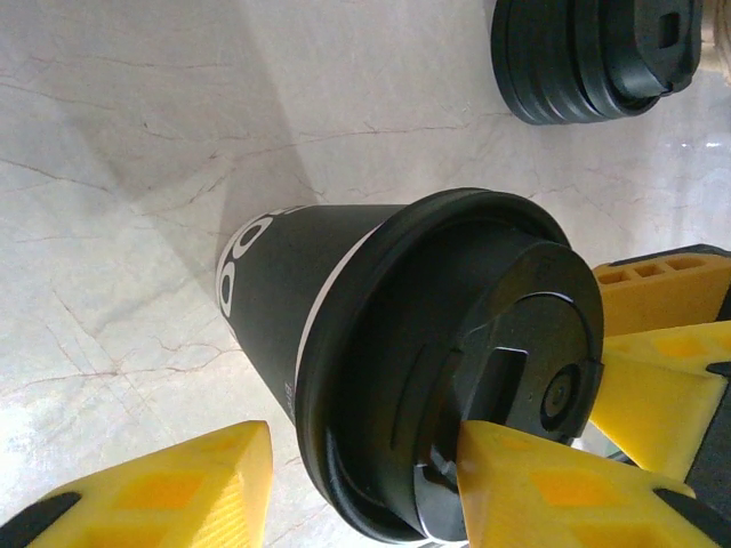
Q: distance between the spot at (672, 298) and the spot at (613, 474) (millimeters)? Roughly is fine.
approximately 109 mm

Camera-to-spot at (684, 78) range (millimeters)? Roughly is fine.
approximately 212 mm

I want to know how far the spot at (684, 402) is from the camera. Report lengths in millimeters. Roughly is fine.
approximately 105 mm

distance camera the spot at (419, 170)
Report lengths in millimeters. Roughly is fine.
approximately 227 mm

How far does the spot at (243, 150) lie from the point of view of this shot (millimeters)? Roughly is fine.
approximately 175 mm

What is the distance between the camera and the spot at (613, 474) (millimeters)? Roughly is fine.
approximately 67 mm

